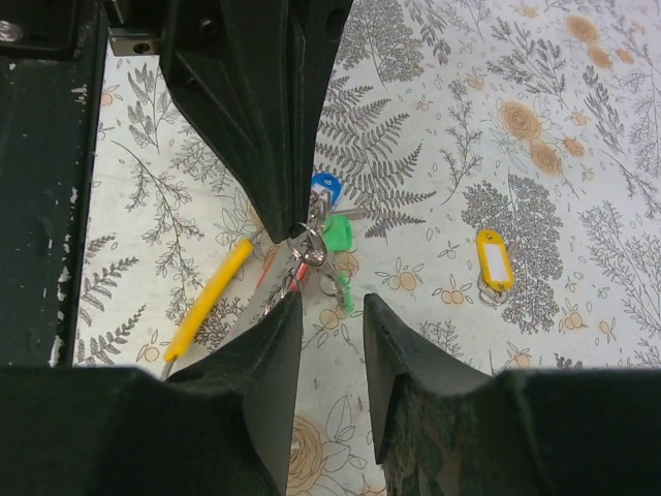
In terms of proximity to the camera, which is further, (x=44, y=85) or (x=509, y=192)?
(x=509, y=192)

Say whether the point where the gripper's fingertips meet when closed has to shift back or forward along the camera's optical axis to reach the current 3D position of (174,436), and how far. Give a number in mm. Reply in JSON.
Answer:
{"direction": "back", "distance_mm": 108}

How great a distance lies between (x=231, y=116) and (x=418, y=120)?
8.47 inches

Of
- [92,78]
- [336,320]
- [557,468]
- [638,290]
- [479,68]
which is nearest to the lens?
[557,468]

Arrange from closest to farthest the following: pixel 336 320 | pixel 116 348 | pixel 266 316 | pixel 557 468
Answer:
pixel 557 468
pixel 266 316
pixel 116 348
pixel 336 320

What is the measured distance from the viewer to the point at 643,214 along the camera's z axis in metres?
0.35

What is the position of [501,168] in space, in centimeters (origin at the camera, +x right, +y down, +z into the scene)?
(13.6, -6.8, 32.8)

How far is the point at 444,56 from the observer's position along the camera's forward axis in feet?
1.19

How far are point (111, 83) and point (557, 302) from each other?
35.0 cm

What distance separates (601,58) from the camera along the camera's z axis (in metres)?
0.42

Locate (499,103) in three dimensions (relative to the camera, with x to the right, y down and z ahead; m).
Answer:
(0.147, -0.132, 0.357)

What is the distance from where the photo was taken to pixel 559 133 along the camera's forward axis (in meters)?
0.36

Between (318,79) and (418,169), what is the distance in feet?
0.60

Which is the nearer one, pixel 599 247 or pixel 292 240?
pixel 292 240

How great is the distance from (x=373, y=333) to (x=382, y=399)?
0.03 m

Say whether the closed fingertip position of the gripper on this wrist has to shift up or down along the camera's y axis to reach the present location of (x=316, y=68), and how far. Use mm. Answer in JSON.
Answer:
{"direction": "up", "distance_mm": 80}

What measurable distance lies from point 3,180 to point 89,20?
0.14 meters

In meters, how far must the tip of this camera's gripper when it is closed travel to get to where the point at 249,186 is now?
0.06

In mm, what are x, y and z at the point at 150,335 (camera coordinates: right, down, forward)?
(-101, 45, 220)

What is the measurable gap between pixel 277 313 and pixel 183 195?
6.54 inches

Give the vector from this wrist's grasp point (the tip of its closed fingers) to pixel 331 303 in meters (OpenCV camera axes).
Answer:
(-0.001, 0.013, 0.103)

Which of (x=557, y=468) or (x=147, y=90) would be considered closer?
(x=557, y=468)

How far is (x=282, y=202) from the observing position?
0.15 meters

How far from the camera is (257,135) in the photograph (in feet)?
0.46

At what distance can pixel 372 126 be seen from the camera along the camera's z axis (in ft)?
1.02

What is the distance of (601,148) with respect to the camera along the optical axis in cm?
36.8

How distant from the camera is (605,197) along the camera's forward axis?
0.34m
